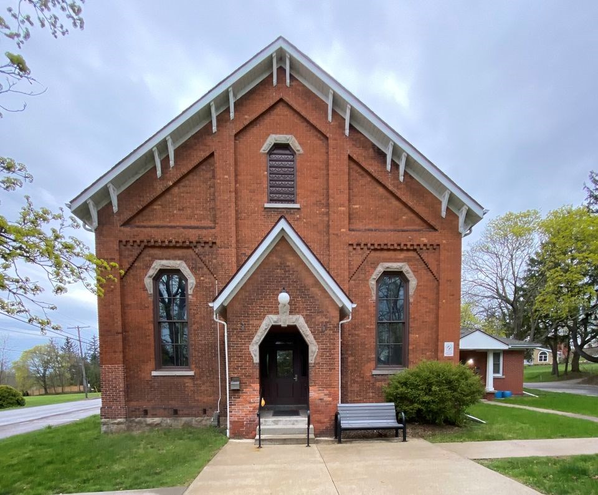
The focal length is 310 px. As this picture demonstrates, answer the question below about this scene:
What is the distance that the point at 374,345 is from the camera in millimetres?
10000

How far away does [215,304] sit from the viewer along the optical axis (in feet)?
25.6

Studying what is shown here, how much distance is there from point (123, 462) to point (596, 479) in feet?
29.1

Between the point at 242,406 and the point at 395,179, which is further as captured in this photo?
the point at 395,179

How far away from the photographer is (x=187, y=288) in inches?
389

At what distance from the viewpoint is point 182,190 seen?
1003cm

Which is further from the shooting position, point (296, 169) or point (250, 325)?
point (296, 169)

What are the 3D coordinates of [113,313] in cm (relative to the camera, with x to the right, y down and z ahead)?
(-561, 199, 948)

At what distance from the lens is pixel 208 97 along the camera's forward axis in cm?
951

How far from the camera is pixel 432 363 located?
351 inches

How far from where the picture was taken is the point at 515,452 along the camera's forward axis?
22.1 ft

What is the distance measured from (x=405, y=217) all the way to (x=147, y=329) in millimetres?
8968

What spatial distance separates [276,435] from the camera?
7.55 m

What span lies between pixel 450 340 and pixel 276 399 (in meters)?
5.86

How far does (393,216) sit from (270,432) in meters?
7.32

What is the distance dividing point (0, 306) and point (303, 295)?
19.8 ft

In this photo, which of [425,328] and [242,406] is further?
[425,328]

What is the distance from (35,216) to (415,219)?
998 cm

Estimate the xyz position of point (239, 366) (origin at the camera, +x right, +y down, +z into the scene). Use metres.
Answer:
(-1.51, 3.01, 7.93)

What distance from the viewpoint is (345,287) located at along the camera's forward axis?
10.0 metres

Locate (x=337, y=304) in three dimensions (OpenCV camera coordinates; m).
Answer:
(1.01, 1.48, 8.12)
